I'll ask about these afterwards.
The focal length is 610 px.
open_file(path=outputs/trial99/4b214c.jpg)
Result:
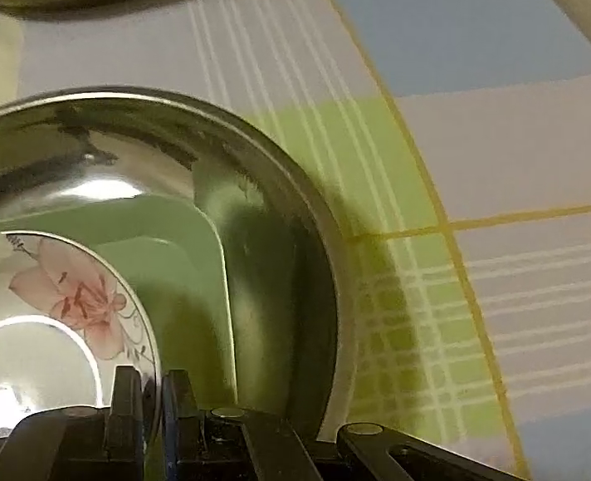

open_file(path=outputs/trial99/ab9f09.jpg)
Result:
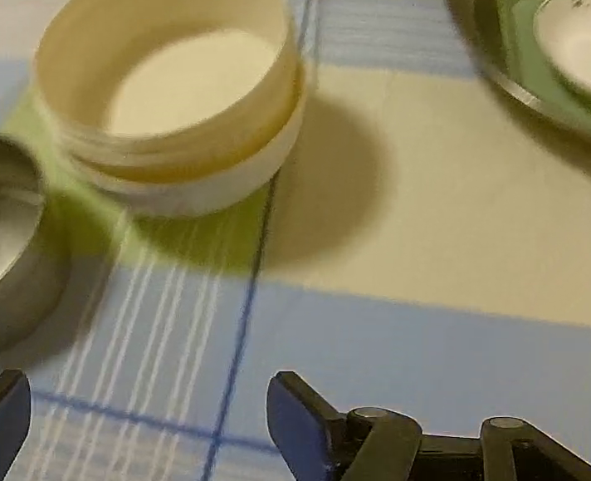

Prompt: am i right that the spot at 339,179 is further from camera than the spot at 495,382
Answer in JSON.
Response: {"result": true}

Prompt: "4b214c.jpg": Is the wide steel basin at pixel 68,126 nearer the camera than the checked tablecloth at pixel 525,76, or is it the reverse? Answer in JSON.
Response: {"result": "wide steel basin"}

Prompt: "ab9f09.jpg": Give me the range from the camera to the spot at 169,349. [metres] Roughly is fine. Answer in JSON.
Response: {"result_m": 0.27}

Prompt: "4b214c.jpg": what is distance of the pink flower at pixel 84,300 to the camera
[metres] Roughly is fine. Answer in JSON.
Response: {"result_m": 0.17}

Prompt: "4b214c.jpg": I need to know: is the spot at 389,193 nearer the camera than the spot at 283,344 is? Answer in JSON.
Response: {"result": false}

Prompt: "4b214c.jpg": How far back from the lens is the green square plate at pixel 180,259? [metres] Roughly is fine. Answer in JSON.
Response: {"result_m": 0.22}

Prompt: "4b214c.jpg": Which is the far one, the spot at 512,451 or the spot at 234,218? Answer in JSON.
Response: {"result": "spot at 234,218"}

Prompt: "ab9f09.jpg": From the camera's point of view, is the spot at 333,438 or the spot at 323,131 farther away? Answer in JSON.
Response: {"result": "spot at 323,131"}

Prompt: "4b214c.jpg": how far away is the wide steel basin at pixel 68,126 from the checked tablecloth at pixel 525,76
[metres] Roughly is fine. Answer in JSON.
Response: {"result_m": 0.20}

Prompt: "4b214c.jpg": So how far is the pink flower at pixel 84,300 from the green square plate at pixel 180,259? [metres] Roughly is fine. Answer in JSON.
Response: {"result_m": 0.05}

